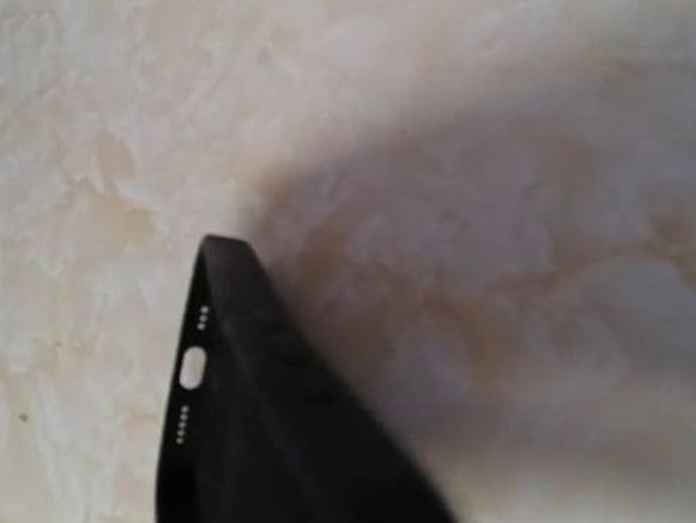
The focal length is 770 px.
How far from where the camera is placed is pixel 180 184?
0.22 metres

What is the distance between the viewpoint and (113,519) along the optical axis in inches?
8.80

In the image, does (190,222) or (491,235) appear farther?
(190,222)

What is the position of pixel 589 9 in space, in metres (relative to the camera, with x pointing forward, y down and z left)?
(0.148, -0.051, -0.049)

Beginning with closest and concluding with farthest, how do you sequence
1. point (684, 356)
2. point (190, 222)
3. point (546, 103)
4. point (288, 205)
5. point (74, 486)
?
point (684, 356) → point (546, 103) → point (288, 205) → point (190, 222) → point (74, 486)

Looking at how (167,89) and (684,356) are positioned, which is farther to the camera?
(167,89)

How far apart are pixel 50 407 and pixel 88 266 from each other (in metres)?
0.05

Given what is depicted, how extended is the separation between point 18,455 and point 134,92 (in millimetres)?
138

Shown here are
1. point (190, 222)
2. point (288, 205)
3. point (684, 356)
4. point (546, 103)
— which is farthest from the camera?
point (190, 222)

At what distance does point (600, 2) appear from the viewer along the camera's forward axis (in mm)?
147

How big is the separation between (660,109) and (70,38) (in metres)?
0.22

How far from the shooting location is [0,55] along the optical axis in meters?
0.31

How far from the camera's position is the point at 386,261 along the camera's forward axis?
172 millimetres

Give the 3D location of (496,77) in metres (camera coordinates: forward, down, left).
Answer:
(0.160, -0.039, -0.032)

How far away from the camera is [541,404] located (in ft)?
0.48

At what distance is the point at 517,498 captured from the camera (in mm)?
146

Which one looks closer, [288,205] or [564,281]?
[564,281]

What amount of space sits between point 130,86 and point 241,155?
2.51 inches

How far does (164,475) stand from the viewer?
203 mm

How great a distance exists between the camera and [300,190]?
7.51 inches

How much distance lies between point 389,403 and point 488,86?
7.2 cm

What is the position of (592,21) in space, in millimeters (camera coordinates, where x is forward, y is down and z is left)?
(147, -48, -49)

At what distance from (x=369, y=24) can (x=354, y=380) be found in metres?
0.09
